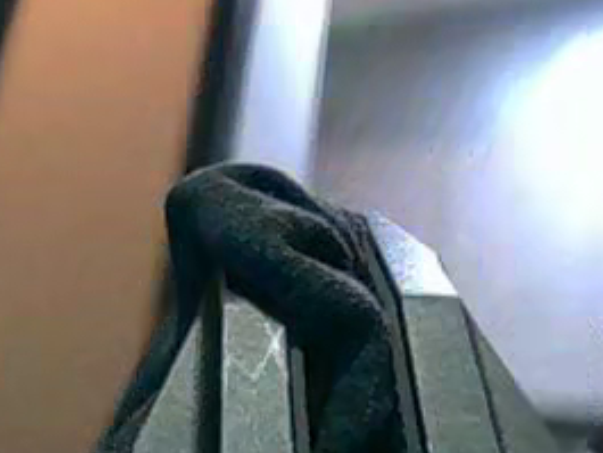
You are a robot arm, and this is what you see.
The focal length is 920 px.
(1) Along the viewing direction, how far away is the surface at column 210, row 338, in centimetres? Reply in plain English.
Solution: The distance from the camera to the surface at column 210, row 338 is 8.2 cm.
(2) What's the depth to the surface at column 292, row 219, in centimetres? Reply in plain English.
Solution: Relative to the camera, the surface at column 292, row 219 sits at a depth of 9.1 cm.
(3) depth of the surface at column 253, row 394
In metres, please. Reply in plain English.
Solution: Measured from the camera, the surface at column 253, row 394 is 0.077 m away.
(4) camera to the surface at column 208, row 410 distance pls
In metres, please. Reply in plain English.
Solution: The surface at column 208, row 410 has a depth from the camera of 0.076 m.
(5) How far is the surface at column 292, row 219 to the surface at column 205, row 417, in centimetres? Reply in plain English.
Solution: Between the surface at column 292, row 219 and the surface at column 205, row 417, the distance is 2.4 cm.
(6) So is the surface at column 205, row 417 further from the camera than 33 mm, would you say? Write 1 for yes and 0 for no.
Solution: 1
